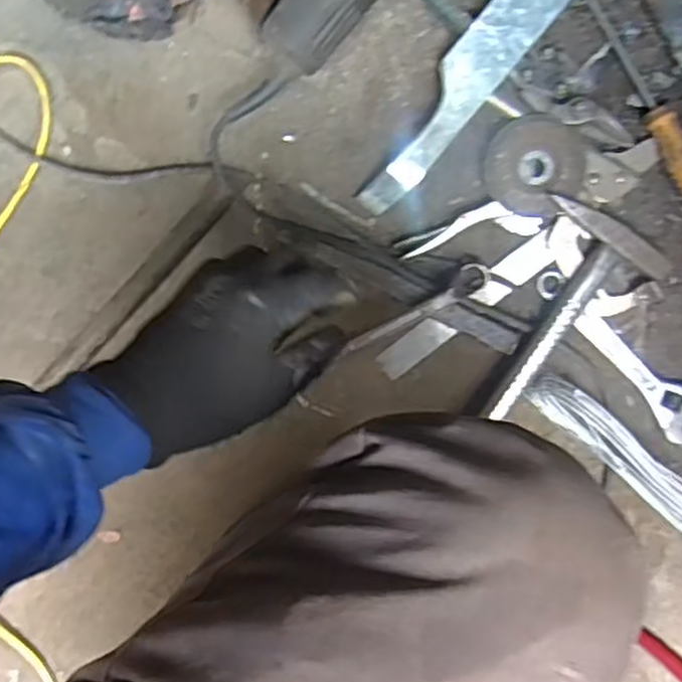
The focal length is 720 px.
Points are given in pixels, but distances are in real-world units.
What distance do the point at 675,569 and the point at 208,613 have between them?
0.511m

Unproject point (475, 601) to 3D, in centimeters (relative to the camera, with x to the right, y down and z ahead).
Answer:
(5.3, 10.2, 28.2)

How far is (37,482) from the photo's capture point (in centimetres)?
34.8

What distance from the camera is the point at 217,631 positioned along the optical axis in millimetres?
304

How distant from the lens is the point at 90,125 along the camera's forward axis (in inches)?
25.75

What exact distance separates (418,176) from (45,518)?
16.00 inches

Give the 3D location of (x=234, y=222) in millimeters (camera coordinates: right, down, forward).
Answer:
(-95, -106, 652)

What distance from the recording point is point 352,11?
0.565 metres

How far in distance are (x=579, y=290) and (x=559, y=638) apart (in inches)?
15.01

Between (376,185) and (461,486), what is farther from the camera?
(376,185)

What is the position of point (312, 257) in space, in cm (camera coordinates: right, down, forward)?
(-2.5, -7.4, 63.5)

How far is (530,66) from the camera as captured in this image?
1.961 feet

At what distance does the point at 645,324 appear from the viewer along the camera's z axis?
2.062ft

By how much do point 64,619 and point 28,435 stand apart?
1.422 ft

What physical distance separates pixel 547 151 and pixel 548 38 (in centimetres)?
9.8

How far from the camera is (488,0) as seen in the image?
1.931 feet

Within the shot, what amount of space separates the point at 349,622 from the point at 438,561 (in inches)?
1.67

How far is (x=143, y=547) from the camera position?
69.5 centimetres

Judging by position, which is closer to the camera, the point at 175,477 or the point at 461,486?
the point at 461,486

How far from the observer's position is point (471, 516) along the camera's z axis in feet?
0.982

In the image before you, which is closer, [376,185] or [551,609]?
[551,609]
